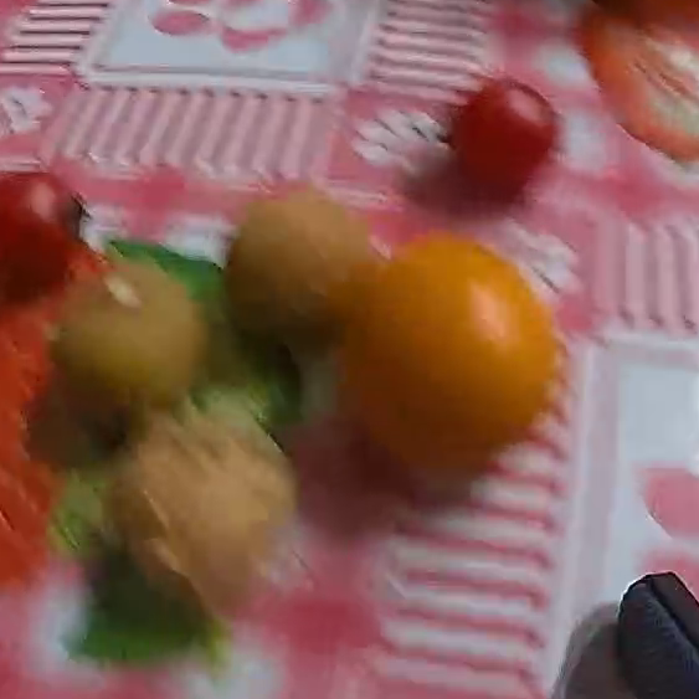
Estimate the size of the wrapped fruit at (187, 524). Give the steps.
Physical size: about 2.7 cm
Edges: (142, 574), (268, 437)
Size in pixels = sqrt((268 - 142)^2 + (574 - 437)^2) = 186 px
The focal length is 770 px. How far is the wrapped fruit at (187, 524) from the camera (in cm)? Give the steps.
Distance = focal length * physical size / size in pixels = 770 * 2.7 / 186 = 11.2 cm
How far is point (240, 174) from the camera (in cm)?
15.8
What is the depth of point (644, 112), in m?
0.156
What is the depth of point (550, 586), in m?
0.114
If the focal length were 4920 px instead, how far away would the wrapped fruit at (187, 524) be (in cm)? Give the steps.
Distance = focal length * physical size / size in pixels = 4920 * 2.7 / 186 = 71.4 cm
